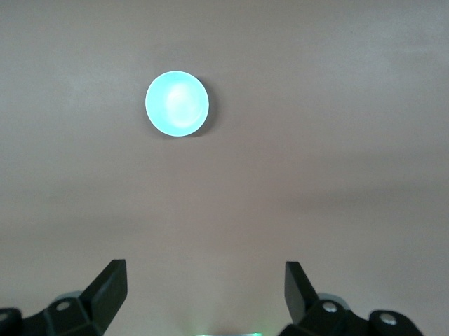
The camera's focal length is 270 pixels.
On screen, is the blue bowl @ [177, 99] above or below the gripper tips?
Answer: Above
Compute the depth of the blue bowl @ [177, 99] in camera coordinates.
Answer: 54.2 centimeters
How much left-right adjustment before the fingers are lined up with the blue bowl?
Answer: Left 8.4 centimeters
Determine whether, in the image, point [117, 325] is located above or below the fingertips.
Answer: Below
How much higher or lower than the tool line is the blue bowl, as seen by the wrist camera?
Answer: Up 15.4 centimeters
